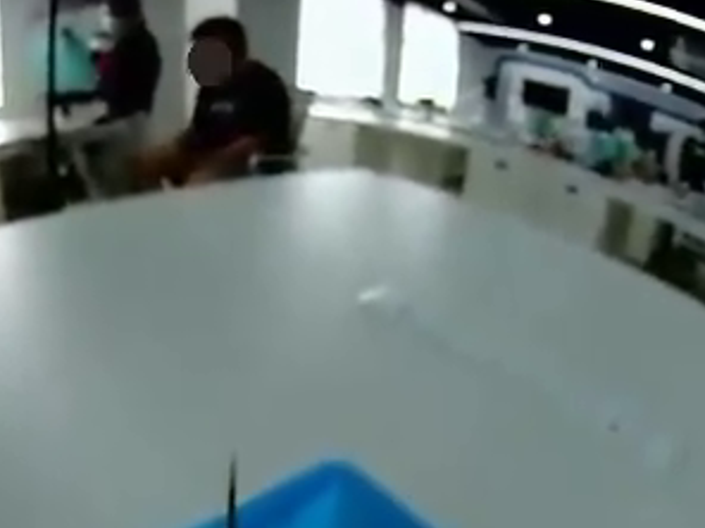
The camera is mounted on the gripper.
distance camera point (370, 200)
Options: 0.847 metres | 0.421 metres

0.847 metres

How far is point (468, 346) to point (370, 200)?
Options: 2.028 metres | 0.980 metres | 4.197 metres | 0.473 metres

0.473 metres

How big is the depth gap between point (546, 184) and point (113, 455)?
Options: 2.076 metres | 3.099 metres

2.076 metres

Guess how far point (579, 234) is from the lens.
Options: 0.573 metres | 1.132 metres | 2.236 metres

2.236 metres

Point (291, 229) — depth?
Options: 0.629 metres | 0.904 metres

0.629 metres

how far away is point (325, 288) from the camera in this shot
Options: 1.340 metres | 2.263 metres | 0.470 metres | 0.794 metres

0.470 metres

